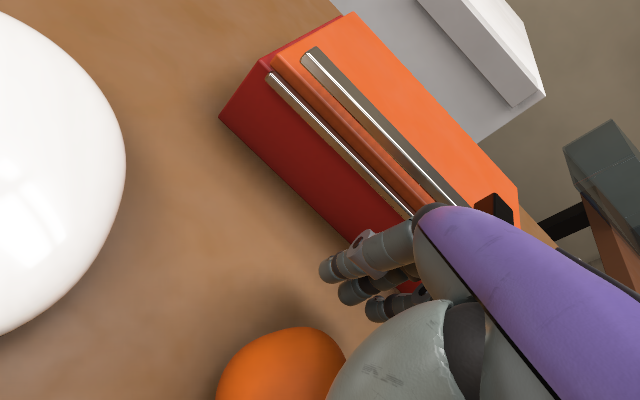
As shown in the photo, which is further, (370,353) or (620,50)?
(620,50)

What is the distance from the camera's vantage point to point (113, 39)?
0.791 ft

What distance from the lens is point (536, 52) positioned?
165.8 cm

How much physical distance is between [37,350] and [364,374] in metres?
0.127

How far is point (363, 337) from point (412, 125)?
0.513ft

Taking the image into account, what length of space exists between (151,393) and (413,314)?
0.125 meters

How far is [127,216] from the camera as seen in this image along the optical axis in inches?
7.42

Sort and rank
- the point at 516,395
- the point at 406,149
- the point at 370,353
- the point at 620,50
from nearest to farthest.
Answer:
the point at 516,395
the point at 370,353
the point at 406,149
the point at 620,50

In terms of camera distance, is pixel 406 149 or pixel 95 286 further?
pixel 406 149

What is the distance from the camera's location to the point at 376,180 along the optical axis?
0.241 metres

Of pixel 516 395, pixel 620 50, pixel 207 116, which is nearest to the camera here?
pixel 516 395

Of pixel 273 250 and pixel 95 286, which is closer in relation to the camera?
pixel 95 286

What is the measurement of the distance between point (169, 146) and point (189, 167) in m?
0.016

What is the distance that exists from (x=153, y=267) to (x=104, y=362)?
0.045 metres

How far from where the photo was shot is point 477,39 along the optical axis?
64.5 cm

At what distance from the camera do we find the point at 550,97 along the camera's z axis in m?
1.729

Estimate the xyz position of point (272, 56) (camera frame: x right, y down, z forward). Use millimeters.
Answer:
(-29, -87, 240)

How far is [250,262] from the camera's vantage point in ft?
0.721

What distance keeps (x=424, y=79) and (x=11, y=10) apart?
63.2 centimetres

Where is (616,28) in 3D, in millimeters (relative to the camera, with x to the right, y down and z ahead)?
(1148, -664, 1524)

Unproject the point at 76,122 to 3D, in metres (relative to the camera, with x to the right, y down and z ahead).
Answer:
(-0.094, -0.030, 0.152)

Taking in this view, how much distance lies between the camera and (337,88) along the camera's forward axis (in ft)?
0.686

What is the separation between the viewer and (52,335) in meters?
0.146
